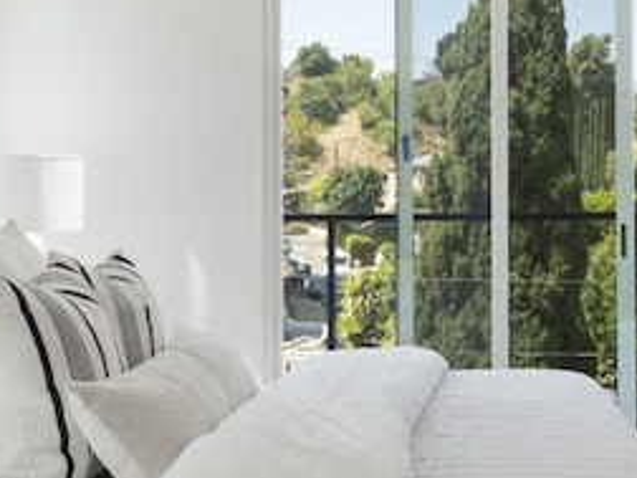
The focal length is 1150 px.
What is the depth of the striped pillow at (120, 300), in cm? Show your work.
Edge pixels: (56, 251), (146, 360)
Real span ≈ 31.1 cm
Apparent span = sqrt((146 - 56)^2 + (360 - 251)^2) = 141 px
Distance = focal length * real span / apparent span = 1150 * 31.1 / 141 = 253.7 cm
